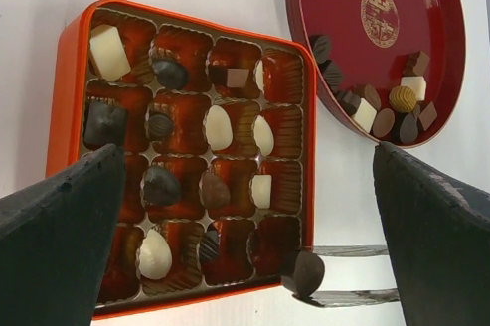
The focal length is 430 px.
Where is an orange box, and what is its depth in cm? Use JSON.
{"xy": [259, 234], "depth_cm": 32.4}
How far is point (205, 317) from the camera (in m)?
0.331
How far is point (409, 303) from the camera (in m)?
0.114
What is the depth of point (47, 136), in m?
0.276
